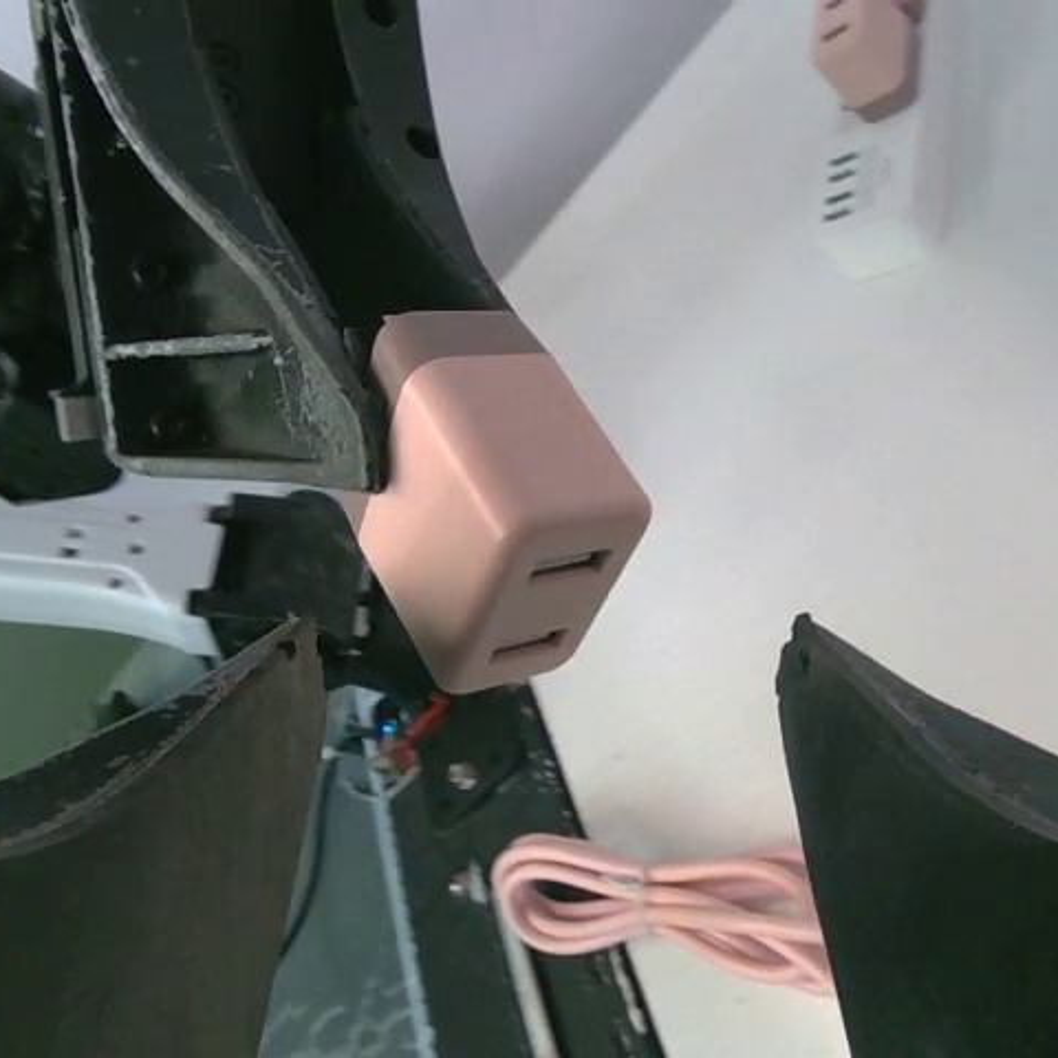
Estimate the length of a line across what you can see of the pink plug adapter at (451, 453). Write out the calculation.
Real size: about 5.5 cm
Endpoints: (374, 338), (579, 644)
Size in the image = sqrt((579 - 374)^2 + (644 - 338)^2) = 368 px
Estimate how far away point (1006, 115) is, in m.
0.412
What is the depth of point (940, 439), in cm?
37.7
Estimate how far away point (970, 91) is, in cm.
43.3
